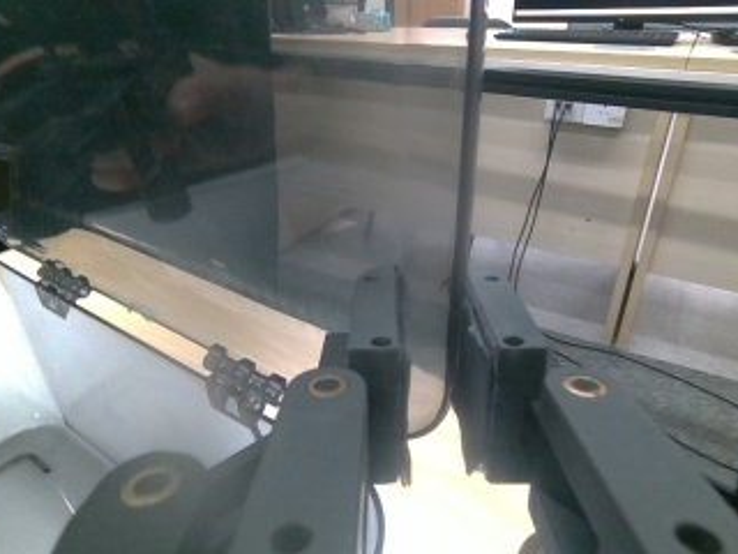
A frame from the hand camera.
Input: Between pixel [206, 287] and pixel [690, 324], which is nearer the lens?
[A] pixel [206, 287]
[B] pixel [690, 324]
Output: [A]
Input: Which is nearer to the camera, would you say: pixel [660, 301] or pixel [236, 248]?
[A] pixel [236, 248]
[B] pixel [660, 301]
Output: [A]
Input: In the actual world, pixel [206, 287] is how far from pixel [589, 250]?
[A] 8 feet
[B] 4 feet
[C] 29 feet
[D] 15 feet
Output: [B]
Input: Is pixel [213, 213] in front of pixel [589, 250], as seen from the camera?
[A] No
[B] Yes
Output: [B]
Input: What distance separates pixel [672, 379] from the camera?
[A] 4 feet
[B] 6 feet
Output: [A]
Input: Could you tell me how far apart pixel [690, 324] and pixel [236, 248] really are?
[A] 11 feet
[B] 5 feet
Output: [B]
